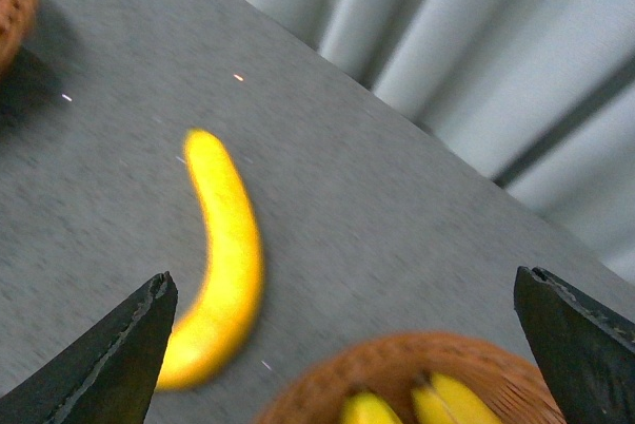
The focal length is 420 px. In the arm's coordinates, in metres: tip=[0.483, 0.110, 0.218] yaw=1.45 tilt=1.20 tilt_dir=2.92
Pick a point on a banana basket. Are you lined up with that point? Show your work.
Banana basket: pixel (382, 361)
Where the gripper would land, going straight down: (223, 415)
Error right in the image ≈ 0.074 m
Error up in the image ≈ 0.020 m
Image right, in the arm's axes = (cos(yaw), sin(yaw)) = (cos(1.45), sin(1.45)) = (0.121, 0.993)
Image up, in the arm's axes = (-sin(yaw), cos(yaw)) = (-0.993, 0.121)
Move = error right × image right + error up × image up = 0.074 × (0.121, 0.993) + 0.020 × (-0.993, 0.121) = (-0.011, 0.076) m
New position = tip + move = (0.483, 0.110) + (-0.011, 0.076) = (0.472, 0.186) m
Length of the move = √((-0.011)² + 0.076²) = 0.077 m
Lined up (within 0.02 m)? 0.077 ≥ 0.02, so no
